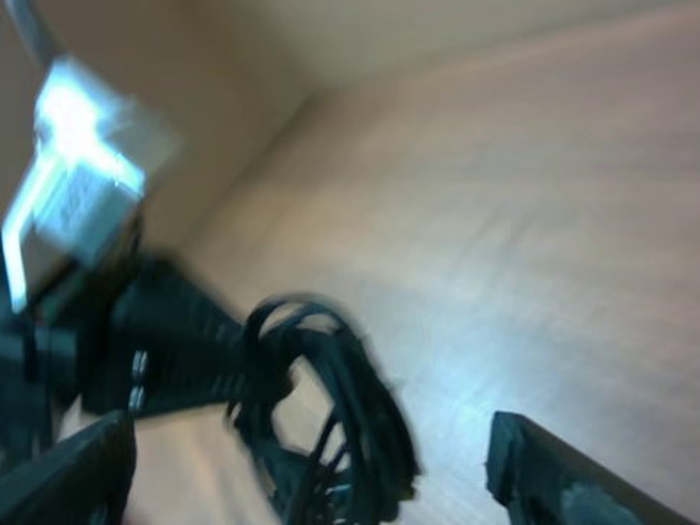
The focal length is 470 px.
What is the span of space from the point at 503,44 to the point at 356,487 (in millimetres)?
640

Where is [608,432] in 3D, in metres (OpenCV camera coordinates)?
(0.148, 0.097, 0.279)

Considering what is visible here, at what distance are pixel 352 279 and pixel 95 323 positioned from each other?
35.8cm

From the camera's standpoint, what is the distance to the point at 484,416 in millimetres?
327

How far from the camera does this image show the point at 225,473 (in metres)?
0.432

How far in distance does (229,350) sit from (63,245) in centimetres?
7.1

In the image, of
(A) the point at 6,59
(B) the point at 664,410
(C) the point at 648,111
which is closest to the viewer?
(B) the point at 664,410

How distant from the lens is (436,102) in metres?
0.648

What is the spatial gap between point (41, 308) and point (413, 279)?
0.342m

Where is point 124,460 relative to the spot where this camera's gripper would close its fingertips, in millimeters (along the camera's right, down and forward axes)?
(-36, 3, -8)

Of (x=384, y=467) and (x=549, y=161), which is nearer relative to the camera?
(x=384, y=467)

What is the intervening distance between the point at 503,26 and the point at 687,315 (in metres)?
0.491

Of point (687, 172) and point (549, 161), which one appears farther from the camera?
point (549, 161)

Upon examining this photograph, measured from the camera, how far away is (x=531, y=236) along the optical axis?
15.85 inches

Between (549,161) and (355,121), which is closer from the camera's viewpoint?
(549,161)

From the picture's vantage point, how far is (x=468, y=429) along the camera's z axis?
32.7cm

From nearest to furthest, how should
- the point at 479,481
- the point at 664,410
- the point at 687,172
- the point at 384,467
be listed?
the point at 384,467
the point at 664,410
the point at 479,481
the point at 687,172

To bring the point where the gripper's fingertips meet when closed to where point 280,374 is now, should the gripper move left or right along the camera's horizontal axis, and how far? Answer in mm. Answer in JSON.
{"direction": "left", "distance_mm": 23}

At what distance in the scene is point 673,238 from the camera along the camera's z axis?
1.087ft

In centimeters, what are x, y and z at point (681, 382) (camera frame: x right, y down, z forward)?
(18.4, 6.7, 27.4)

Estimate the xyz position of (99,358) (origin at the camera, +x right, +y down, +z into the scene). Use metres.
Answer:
(-0.094, 0.036, 0.171)

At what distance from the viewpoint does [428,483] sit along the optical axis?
0.319m

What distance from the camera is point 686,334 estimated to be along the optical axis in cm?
28.9

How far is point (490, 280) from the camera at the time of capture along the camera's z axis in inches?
15.68

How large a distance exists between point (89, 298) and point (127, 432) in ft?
0.297

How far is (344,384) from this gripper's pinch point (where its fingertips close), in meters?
0.068

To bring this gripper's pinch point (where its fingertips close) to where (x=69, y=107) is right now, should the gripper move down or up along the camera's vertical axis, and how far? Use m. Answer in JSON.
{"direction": "up", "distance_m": 0.080}
